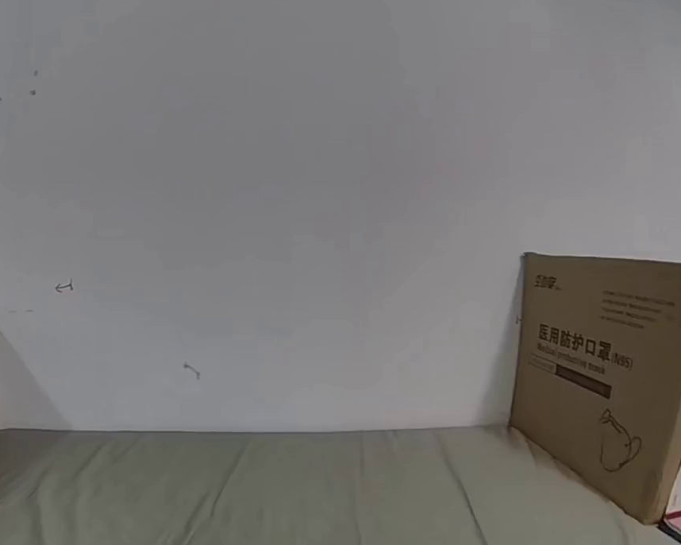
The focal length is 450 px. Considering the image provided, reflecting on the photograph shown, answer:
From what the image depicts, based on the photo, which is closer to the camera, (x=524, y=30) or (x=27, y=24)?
(x=27, y=24)

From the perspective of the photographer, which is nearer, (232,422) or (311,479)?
(311,479)

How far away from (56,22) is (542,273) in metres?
1.484

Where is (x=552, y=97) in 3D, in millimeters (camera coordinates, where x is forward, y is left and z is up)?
(1287, -678, 552)

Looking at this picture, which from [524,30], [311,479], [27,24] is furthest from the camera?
[524,30]

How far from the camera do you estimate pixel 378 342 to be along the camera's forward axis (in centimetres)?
118.1

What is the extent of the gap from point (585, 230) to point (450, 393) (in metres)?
0.668

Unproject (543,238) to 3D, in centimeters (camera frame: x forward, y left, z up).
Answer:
(128.8, -60.5, 11.6)

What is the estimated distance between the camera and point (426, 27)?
1.199 m

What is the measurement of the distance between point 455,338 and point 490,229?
0.314 metres

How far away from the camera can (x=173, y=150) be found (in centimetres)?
105.8

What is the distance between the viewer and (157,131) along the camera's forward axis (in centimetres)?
104.8

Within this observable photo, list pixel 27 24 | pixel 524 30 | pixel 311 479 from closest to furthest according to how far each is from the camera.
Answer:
1. pixel 311 479
2. pixel 27 24
3. pixel 524 30

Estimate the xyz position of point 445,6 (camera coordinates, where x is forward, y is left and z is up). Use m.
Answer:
(1.211, -0.350, 0.785)

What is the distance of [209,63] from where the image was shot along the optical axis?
1.074 meters

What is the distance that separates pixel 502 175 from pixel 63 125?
1.191 meters

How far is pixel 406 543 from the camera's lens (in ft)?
2.106

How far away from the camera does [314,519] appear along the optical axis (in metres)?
0.696

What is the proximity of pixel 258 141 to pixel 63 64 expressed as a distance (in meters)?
0.575

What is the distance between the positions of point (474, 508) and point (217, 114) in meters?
1.054

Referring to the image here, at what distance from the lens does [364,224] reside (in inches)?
45.98

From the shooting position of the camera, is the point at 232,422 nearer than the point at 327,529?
No

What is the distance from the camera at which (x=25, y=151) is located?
0.966 metres
